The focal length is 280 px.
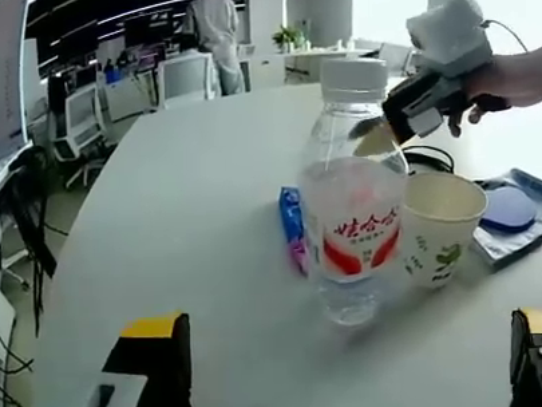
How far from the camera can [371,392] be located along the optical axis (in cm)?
14.3

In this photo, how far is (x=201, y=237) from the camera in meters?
0.307

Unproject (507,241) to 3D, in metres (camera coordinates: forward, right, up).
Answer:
(0.209, 0.232, -0.041)

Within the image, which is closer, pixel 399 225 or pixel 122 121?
pixel 399 225

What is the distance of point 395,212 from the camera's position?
13.7 cm

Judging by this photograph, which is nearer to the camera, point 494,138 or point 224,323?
point 224,323

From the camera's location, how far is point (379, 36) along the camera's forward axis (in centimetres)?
333.6

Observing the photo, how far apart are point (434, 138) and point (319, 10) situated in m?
5.511

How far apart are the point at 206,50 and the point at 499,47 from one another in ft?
9.002

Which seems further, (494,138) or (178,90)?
(178,90)

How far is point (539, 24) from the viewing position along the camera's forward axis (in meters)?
1.191

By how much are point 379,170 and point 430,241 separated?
0.082 m

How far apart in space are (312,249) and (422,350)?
4.28 inches

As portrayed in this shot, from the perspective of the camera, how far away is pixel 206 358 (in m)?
0.185

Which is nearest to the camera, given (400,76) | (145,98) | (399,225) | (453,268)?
(399,225)

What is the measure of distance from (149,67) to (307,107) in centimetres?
297.4

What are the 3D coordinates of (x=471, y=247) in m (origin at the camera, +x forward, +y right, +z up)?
(0.225, 0.194, -0.045)

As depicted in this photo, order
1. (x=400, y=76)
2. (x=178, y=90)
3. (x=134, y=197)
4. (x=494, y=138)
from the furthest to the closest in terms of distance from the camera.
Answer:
(x=400, y=76) → (x=178, y=90) → (x=494, y=138) → (x=134, y=197)

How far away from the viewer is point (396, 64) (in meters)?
2.212

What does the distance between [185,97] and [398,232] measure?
84.82 inches

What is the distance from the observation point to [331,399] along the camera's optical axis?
0.478 feet

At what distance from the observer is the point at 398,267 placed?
228 mm

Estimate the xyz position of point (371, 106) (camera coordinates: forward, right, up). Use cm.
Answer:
(11.7, 4.4, 4.4)
